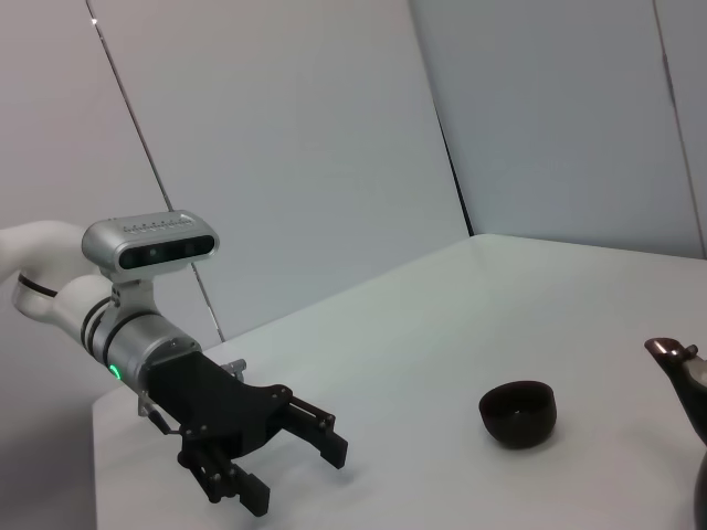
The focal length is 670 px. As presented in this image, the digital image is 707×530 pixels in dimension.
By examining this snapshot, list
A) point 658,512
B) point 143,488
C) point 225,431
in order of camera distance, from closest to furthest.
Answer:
point 658,512, point 225,431, point 143,488

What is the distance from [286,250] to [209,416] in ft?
1.588

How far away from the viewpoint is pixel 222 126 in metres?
0.863

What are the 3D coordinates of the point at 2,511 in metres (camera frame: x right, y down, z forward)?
(-0.434, 0.298, 0.816)

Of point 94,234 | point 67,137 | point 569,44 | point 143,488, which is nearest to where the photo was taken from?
point 94,234

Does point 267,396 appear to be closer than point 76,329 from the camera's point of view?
Yes

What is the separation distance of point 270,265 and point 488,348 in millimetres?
386

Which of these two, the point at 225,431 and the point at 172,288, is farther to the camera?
the point at 172,288

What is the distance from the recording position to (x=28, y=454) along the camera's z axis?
819mm

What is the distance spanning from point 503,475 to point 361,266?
55.6 cm

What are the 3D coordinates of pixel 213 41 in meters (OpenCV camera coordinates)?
(-0.185, -0.283, 0.846)

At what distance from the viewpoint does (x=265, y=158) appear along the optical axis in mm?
890

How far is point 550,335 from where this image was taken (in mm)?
611

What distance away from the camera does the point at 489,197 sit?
967mm

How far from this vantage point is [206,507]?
508 mm

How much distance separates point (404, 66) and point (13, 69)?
0.497 meters

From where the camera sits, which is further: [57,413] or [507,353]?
[57,413]

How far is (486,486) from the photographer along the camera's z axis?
0.428 m

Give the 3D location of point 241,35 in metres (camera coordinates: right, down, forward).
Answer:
(-0.152, -0.294, 0.858)

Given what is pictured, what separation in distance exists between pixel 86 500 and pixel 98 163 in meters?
0.423

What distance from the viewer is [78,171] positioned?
0.807 meters

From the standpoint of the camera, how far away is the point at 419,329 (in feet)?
2.372

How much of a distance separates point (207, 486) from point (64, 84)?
1.838 ft
